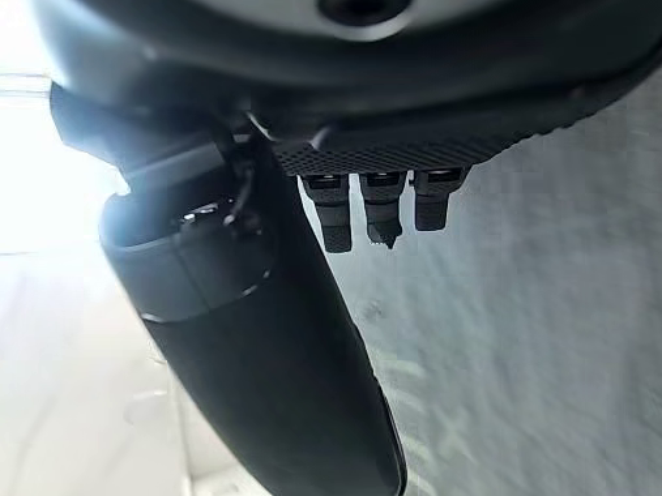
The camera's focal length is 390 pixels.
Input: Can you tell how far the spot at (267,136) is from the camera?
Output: about 59 mm
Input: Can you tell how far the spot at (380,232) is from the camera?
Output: about 181 mm
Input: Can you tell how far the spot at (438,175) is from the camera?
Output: about 132 mm
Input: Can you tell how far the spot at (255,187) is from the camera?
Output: about 53 mm
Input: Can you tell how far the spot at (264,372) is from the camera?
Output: about 55 mm
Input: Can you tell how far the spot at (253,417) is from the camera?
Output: about 58 mm
